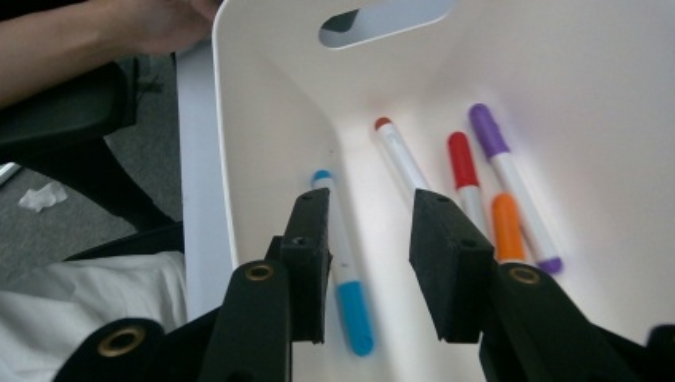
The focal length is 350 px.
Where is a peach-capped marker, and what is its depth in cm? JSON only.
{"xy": [505, 207], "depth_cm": 23.3}
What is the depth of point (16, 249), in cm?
106.9
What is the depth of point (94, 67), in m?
0.316
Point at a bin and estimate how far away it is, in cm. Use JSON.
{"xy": [565, 62], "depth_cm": 19.5}
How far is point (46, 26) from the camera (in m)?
0.282
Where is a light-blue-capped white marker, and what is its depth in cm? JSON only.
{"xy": [347, 282], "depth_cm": 23.1}
